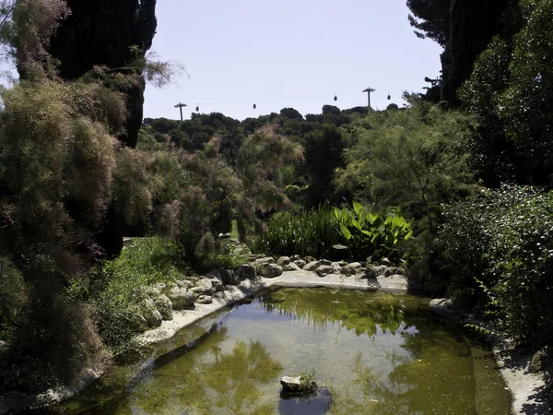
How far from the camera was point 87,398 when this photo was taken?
203 inches

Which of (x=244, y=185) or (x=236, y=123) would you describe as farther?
(x=236, y=123)

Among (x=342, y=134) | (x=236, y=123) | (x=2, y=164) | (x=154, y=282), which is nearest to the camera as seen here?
(x=2, y=164)

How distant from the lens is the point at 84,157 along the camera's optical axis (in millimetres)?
4949

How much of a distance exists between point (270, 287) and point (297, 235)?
8.73ft

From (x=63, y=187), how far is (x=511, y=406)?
479cm

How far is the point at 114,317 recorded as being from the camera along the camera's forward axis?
6219mm

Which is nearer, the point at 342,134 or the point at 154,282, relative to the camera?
the point at 154,282

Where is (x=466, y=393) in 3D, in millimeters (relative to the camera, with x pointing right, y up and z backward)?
(1976, -1928, -5336)

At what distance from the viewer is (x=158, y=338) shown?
267 inches

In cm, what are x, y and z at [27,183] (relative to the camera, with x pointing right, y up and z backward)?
(-220, 21, -454)

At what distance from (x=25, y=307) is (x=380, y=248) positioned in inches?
343

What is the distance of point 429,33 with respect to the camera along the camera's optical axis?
22.3 meters

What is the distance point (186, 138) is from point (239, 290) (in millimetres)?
21910

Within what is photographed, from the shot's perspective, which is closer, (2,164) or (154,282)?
(2,164)

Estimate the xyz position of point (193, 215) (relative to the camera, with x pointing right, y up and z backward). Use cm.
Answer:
(-160, -15, -988)

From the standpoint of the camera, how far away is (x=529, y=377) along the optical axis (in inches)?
206

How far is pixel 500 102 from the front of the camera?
891cm

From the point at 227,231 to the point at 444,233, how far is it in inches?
180

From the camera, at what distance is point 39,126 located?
14.2 feet

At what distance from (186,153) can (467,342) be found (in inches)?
251

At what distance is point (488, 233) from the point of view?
6.59 m

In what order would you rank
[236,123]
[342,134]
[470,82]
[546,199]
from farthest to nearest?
[236,123]
[342,134]
[470,82]
[546,199]
